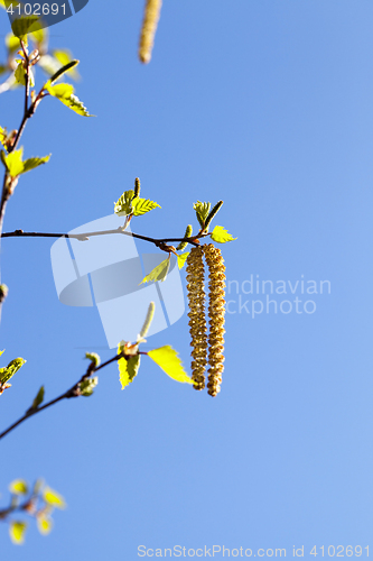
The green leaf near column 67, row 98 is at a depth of 25.1 centimeters.
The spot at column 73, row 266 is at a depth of 33.7 centimeters.
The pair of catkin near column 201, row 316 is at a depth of 28.5 centimeters.
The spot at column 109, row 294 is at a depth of 33.2 centimeters.
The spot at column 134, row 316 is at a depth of 34.6 centimeters.
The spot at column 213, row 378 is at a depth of 26.9 centimeters.
